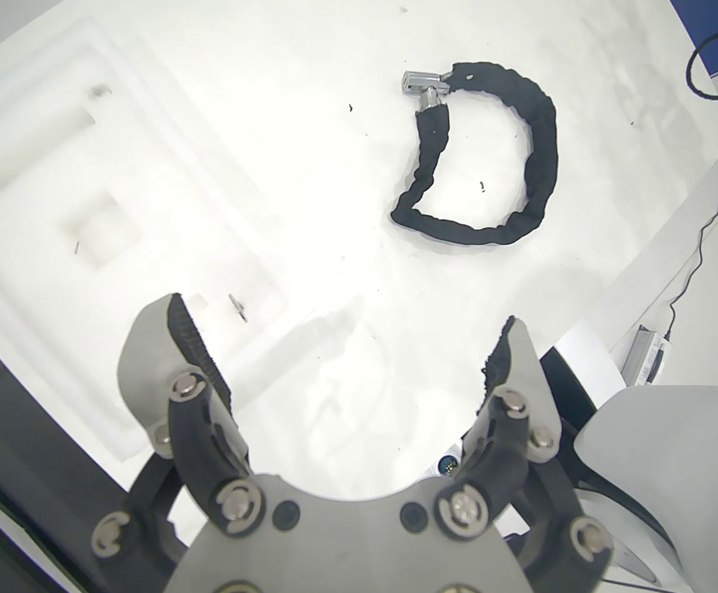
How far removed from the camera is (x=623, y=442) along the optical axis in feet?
1.184

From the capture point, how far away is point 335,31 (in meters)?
0.299

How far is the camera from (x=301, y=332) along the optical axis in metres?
0.294

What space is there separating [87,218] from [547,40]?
1.761ft

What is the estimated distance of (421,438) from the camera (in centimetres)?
32.5

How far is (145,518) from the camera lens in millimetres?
66

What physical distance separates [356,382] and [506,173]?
291 millimetres

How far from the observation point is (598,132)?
37.9 cm

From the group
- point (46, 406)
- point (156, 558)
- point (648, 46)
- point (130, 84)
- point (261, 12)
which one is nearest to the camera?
point (156, 558)

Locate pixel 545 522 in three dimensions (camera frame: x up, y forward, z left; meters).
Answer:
(-0.056, 0.070, -0.046)

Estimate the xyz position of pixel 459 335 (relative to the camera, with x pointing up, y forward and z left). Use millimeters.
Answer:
(-43, 334, -112)

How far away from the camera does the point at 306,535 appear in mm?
54

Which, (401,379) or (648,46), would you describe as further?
(648,46)

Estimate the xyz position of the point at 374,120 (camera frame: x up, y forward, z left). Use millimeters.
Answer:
(181, 309, -16)

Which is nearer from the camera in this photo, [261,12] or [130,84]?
[130,84]

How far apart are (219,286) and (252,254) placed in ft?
0.139

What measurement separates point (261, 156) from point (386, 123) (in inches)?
5.25

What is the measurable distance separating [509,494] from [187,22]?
0.410 metres

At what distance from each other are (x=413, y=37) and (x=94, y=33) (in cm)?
31.2

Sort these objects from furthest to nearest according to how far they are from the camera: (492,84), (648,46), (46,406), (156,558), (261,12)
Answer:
(648,46) > (492,84) > (261,12) > (46,406) > (156,558)

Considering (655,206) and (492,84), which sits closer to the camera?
(492,84)

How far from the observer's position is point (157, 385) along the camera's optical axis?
0.281 feet

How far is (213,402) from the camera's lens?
83mm
